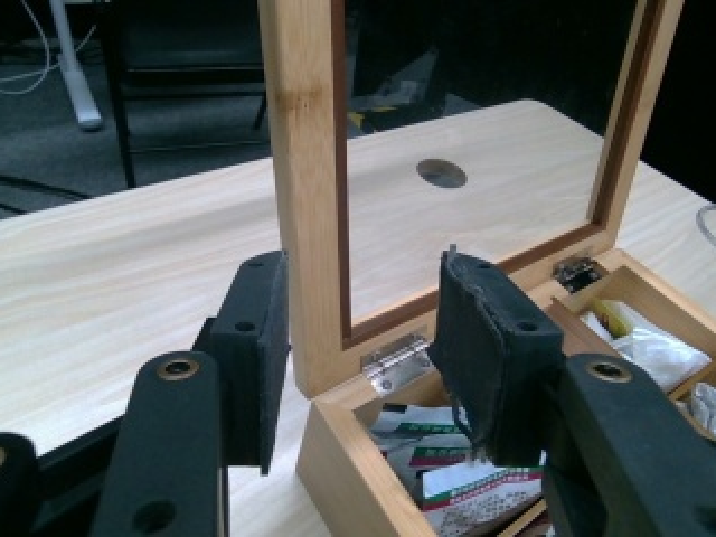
the spot at x=39, y=318 distance from viewpoint (inches) = 11
which farther the spot at x=321, y=157 or the spot at x=99, y=130 = spot at x=99, y=130
measured depth of the spot at x=509, y=81 (inches) = 8
deeper object, the spot at x=23, y=108 vs the spot at x=21, y=314 = spot at x=23, y=108
the spot at x=638, y=220 distance to camera (inches) = 19
straight-line distance the spot at x=638, y=220 to the spot at x=39, y=318 (inches) = 20
